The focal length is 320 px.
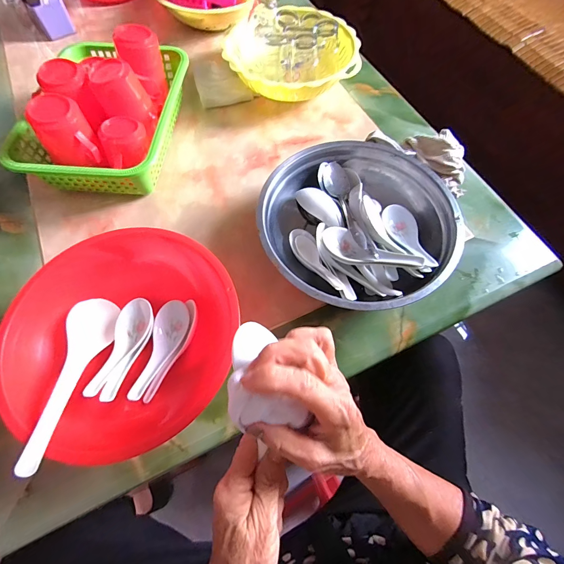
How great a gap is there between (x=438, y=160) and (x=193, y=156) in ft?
1.338

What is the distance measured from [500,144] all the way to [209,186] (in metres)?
0.871

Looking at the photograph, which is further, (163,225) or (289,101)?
(289,101)

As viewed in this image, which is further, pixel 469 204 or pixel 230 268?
pixel 469 204

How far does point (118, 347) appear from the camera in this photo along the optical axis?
38.6 cm

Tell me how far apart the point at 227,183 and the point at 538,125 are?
2.568 ft

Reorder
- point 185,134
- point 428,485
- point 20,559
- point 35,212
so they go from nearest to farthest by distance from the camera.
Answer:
point 428,485
point 20,559
point 35,212
point 185,134

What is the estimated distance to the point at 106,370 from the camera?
0.360m

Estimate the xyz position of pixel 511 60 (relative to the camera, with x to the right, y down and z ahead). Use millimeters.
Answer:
(563, -543, 782)

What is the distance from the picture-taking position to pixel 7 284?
1.479 ft

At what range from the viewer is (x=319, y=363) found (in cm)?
23.2

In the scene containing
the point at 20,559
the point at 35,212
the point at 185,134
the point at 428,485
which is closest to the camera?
the point at 428,485

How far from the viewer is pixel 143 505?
65.2cm

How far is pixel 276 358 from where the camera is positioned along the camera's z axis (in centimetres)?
22.7

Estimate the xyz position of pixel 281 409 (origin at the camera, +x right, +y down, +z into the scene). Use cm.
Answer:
(-0.1, 8.9, 22.2)

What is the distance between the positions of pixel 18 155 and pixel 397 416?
681 mm

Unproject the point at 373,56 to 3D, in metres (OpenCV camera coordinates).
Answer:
(0.337, -0.831, 1.176)

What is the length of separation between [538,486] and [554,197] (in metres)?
0.897

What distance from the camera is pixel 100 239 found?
1.234ft

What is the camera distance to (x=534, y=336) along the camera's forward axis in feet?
3.037

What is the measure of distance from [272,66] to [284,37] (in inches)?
2.62

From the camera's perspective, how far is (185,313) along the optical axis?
1.325ft

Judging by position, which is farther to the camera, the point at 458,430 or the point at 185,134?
the point at 185,134
